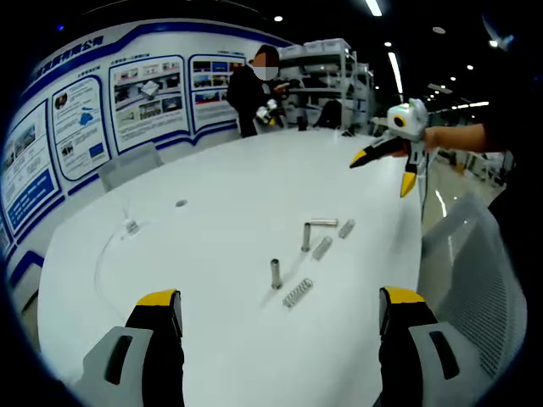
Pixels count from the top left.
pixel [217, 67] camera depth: 180.6 cm.
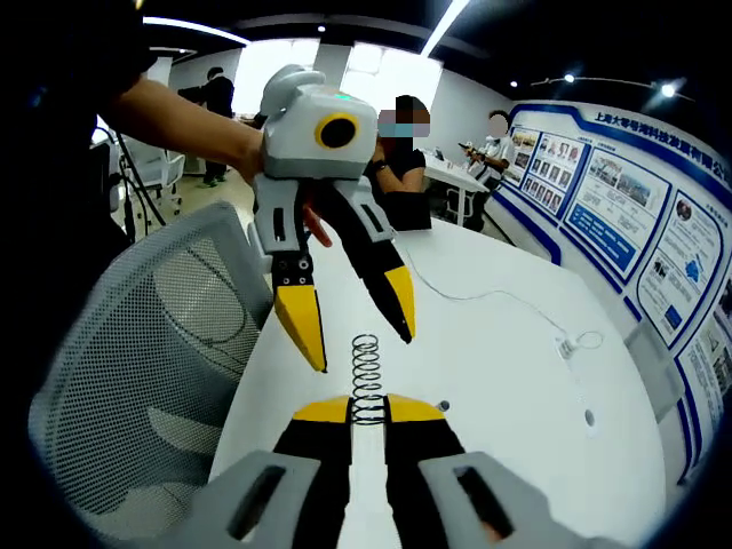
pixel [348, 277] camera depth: 42.3 cm.
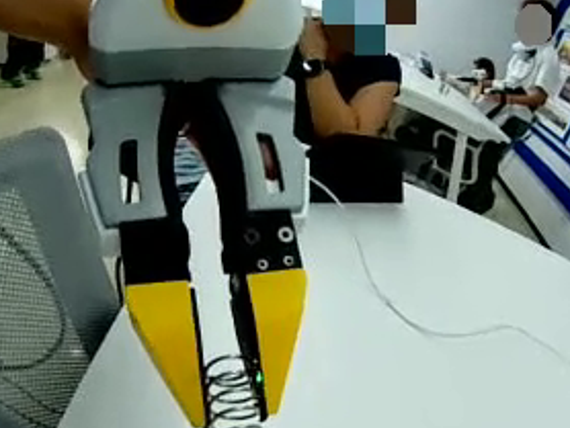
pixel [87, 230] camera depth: 30.9 cm.
